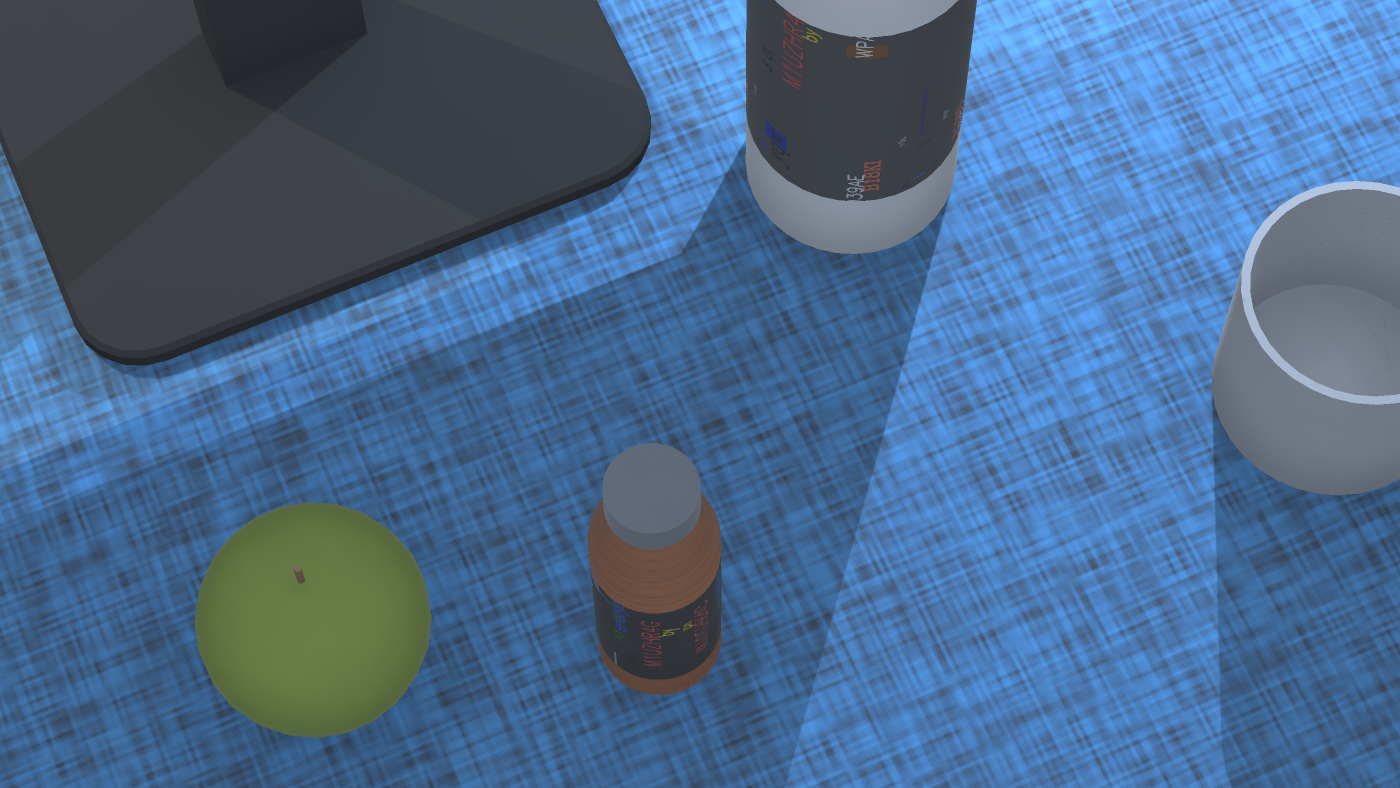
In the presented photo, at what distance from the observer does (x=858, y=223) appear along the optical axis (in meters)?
1.178

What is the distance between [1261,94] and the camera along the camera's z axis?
1225mm

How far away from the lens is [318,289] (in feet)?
3.888

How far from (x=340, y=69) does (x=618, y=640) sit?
0.845 ft

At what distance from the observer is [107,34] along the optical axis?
1228 millimetres

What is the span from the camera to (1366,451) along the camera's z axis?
1.125 metres

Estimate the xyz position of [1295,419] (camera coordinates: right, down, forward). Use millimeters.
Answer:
(198, 8, 1116)

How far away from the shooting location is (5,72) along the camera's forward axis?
1.222 m

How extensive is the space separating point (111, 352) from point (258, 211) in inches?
2.88

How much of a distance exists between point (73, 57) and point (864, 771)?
0.391 meters

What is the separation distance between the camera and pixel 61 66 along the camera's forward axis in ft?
4.011

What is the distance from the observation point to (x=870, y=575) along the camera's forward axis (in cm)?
114.7

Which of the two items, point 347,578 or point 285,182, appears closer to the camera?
point 347,578

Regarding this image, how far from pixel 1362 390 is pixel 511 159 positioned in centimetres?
31.2

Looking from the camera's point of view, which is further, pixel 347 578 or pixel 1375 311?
pixel 1375 311

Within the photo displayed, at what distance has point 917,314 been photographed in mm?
1189

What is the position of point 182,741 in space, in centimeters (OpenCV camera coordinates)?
(-17.3, 11.6, 112.4)

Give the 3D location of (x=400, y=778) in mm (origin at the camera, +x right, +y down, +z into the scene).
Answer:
(-100, 128, 1118)

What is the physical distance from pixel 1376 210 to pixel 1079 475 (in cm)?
13.5

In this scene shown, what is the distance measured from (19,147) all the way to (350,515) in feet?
0.708
